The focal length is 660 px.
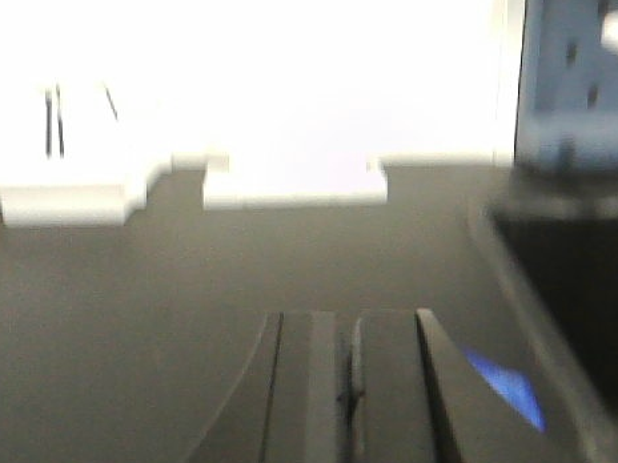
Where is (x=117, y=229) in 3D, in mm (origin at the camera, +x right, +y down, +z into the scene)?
(-202, -3, 716)

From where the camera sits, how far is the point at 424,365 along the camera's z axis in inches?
4.06

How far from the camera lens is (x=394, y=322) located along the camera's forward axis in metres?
0.114

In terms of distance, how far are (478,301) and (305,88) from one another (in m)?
0.445

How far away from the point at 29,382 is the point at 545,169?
62.1 cm

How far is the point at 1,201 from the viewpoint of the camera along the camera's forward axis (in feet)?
2.396

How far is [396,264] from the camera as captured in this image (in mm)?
619

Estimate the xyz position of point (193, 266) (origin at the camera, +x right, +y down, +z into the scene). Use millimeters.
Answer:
(-107, 32, 626)

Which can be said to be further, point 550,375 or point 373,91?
point 373,91

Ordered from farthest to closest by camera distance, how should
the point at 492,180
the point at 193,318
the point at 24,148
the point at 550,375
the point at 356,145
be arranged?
the point at 356,145 → the point at 492,180 → the point at 24,148 → the point at 193,318 → the point at 550,375

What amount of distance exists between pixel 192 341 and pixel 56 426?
0.113 metres

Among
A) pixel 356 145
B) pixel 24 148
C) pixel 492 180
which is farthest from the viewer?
pixel 356 145

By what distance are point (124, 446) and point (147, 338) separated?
118 millimetres

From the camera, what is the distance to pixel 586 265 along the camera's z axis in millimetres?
743

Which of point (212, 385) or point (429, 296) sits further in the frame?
point (429, 296)

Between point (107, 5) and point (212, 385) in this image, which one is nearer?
point (212, 385)

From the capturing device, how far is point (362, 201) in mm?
766

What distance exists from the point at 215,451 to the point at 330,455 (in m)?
0.014

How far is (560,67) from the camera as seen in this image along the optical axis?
0.843 metres

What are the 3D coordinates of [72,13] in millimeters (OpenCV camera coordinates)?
(-303, -281, 853)

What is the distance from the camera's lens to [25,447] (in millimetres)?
409

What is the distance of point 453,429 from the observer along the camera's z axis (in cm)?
8.5
